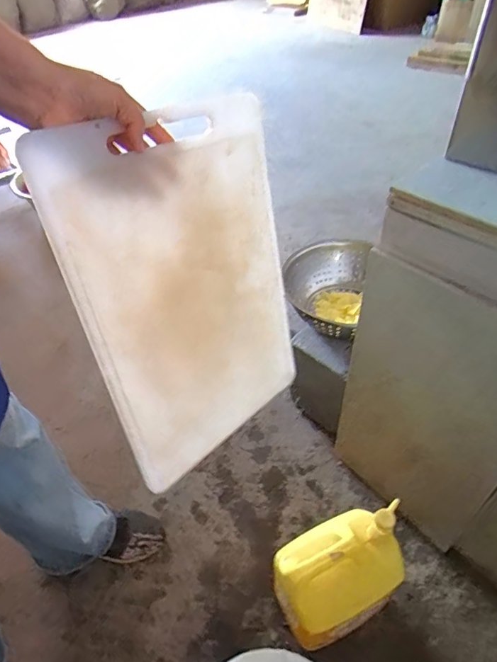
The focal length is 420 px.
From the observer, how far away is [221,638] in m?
0.785

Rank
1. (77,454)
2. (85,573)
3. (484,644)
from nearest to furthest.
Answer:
(484,644) < (85,573) < (77,454)

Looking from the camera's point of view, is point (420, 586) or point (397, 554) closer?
point (397, 554)

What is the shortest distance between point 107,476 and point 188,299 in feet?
2.263

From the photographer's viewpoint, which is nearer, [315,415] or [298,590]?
[298,590]

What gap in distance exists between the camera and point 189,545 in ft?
2.945

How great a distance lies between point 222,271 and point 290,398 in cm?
60.2

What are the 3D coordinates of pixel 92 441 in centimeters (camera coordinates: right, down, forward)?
(-40.8, 28.9, 110.8)

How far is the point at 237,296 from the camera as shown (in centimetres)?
61.0

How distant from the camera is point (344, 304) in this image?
1.008m

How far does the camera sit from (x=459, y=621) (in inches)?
30.96

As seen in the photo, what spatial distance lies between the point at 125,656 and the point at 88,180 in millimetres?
824

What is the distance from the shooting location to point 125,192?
45.3 centimetres

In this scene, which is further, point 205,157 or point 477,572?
point 477,572

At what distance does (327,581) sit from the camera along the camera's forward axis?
2.120 feet

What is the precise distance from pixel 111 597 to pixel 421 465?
654 mm

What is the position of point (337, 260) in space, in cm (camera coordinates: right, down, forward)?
(23.1, -18.4, 109.1)

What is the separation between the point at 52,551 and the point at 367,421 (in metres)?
0.670

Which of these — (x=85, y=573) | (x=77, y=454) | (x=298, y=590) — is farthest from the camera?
(x=77, y=454)

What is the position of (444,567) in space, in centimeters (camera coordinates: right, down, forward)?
(38.0, 45.9, 83.3)

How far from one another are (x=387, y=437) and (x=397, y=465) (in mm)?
66

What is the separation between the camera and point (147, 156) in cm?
46.2

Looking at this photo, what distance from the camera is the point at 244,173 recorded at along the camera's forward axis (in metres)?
0.564
